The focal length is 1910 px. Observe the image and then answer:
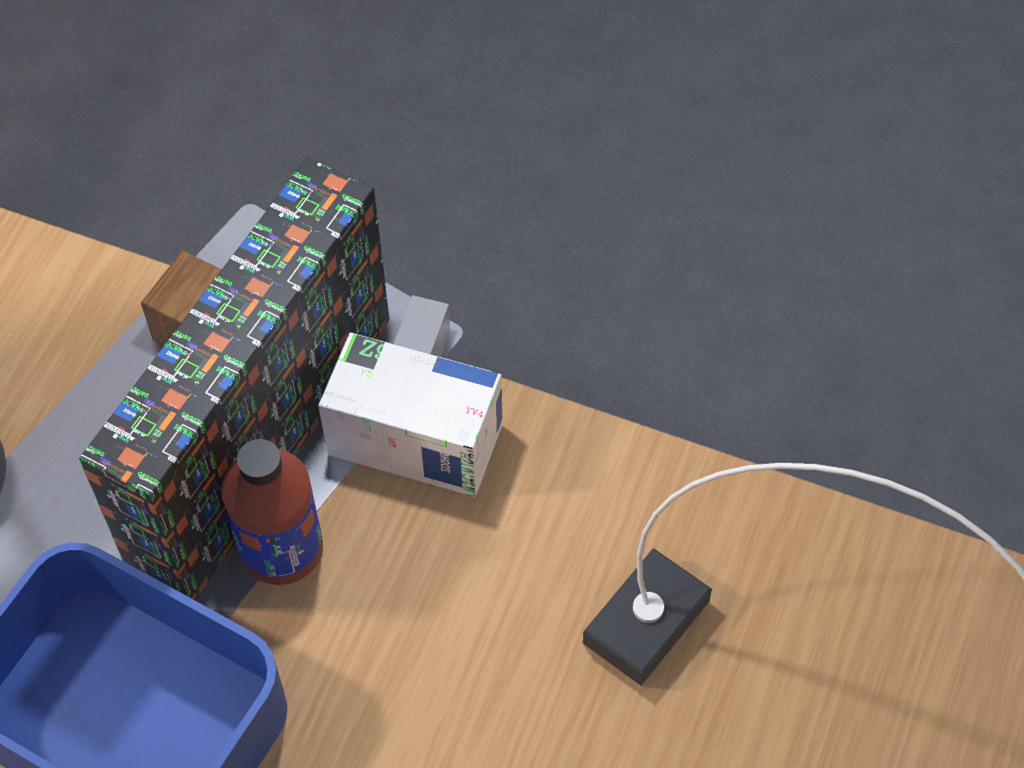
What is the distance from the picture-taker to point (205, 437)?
4.337ft

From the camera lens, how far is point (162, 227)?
8.645 feet

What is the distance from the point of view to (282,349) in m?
1.380

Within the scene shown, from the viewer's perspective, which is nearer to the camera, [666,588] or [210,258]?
[666,588]

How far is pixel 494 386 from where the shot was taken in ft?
4.720

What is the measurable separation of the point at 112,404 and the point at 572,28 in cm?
145.1

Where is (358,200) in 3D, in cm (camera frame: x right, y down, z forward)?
(-11.2, -13.4, 140.0)

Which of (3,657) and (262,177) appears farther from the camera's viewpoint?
(262,177)

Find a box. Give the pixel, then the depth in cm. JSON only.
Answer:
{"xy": [412, 414], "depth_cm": 142.7}

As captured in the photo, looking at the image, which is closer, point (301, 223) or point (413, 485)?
point (301, 223)

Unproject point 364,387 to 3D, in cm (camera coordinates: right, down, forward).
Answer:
(-11.1, 0.3, 143.9)

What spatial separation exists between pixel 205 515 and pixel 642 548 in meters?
0.316

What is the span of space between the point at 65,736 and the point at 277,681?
17.0 cm

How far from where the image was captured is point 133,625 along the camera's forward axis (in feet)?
4.676

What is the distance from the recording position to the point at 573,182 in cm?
266.8

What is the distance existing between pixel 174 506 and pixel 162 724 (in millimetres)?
174

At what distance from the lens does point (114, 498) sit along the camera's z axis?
132.4cm

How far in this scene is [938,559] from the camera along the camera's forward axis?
1.452 metres
